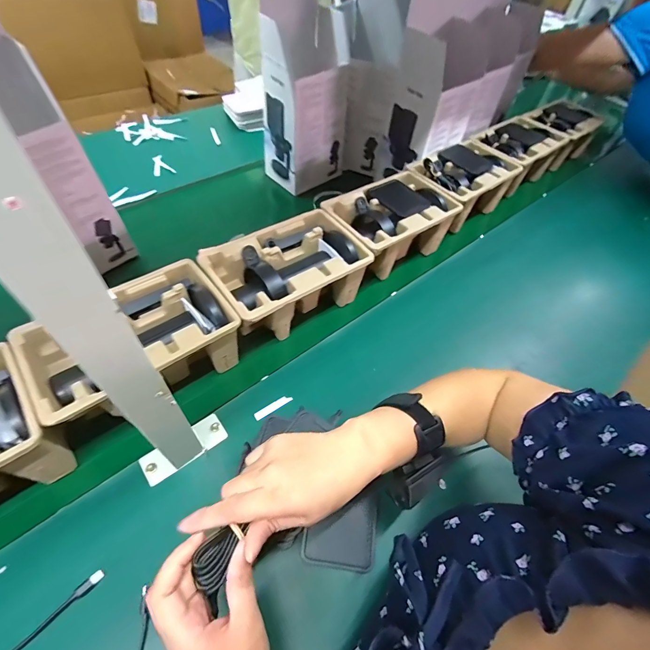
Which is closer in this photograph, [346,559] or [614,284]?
[346,559]

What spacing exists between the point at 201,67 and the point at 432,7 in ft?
4.221

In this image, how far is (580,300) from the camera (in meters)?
1.061

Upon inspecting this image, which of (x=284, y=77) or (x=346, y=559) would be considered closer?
(x=346, y=559)

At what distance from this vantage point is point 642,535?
18.7 centimetres

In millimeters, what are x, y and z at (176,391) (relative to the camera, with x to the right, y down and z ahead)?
(-208, 93, 488)

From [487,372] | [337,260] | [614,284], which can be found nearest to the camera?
[487,372]

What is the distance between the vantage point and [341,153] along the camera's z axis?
2.671 ft

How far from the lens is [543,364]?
124.1 centimetres

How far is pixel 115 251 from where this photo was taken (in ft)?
1.954

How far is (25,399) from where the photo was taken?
35.4cm

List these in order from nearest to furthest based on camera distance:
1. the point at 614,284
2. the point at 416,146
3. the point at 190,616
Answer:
the point at 190,616, the point at 416,146, the point at 614,284

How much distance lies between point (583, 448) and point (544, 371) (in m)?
1.184

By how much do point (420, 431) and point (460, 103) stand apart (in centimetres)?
71.4

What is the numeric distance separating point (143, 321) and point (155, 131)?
69.0 centimetres

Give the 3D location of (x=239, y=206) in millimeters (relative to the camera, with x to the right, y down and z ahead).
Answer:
(-220, -305, 892)

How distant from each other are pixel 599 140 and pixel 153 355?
6.370ft

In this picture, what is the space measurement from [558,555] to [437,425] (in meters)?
0.126

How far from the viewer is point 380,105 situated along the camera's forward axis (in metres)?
0.737

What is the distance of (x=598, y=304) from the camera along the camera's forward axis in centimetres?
104.2

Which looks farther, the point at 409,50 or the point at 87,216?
the point at 409,50

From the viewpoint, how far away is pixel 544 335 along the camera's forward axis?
119.1cm

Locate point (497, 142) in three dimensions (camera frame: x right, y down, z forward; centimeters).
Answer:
(39.6, -42.0, 80.0)
